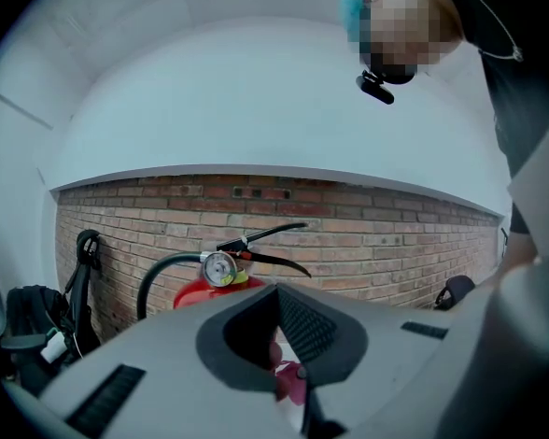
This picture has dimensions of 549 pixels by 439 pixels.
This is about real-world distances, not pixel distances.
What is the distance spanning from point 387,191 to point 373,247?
280 mm

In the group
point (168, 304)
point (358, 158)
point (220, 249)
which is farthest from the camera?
point (168, 304)

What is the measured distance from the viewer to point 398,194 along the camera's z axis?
55.8cm

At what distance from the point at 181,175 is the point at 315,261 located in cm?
68.7

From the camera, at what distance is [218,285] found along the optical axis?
134 mm

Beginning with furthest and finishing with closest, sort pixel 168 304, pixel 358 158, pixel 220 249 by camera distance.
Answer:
pixel 168 304, pixel 358 158, pixel 220 249

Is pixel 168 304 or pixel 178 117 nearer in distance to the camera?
pixel 178 117

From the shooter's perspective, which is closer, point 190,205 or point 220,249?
point 220,249

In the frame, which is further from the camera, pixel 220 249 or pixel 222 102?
pixel 222 102

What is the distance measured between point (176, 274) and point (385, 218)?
0.955m

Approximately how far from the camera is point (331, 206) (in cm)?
55.1

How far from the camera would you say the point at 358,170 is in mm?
412

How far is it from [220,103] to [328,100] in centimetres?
41.3

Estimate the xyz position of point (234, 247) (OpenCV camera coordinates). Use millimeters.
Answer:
(-44, 32, 153)

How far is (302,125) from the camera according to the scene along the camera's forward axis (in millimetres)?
416

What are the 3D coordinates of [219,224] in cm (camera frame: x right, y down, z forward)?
(-21.7, 2.1, 54.1)

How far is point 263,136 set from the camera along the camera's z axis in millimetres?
414

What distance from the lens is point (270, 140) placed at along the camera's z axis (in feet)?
1.357

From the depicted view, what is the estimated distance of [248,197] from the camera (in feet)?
1.807

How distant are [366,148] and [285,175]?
31.3cm

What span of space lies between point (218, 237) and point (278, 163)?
358mm

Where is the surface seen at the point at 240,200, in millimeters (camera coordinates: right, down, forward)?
(-136, -76, 550)

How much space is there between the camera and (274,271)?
1.728 feet
